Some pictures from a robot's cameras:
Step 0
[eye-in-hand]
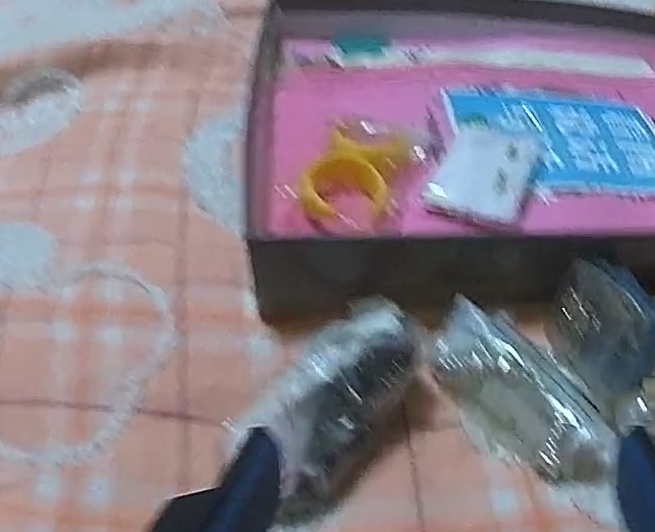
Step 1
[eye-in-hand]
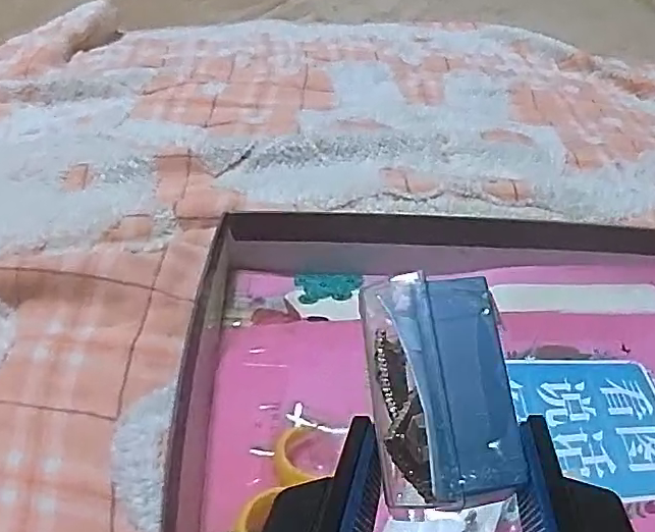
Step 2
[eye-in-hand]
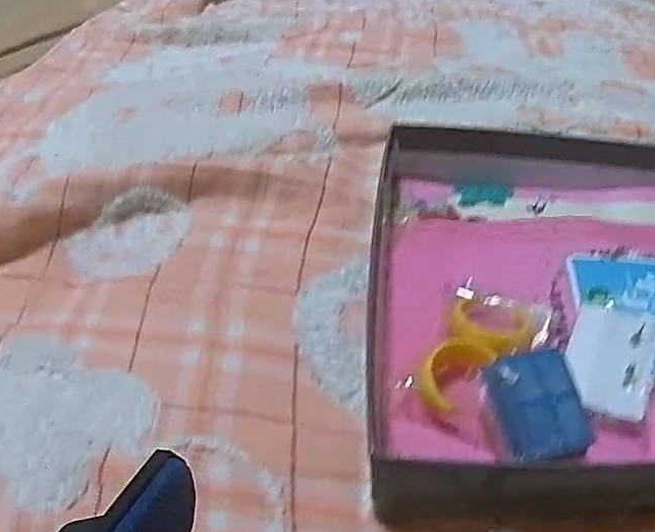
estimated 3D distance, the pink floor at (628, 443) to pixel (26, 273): 32.1 cm
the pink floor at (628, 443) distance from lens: 22.7 cm
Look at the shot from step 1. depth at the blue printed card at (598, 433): 26.0 cm
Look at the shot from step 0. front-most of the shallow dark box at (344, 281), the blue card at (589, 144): the shallow dark box
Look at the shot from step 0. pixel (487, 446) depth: 20.1 cm
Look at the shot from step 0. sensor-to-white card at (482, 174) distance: 27.4 cm
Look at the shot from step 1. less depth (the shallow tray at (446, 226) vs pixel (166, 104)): the shallow tray at (446, 226)
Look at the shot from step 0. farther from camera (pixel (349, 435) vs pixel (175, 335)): pixel (175, 335)
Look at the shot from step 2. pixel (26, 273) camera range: 33.3 cm
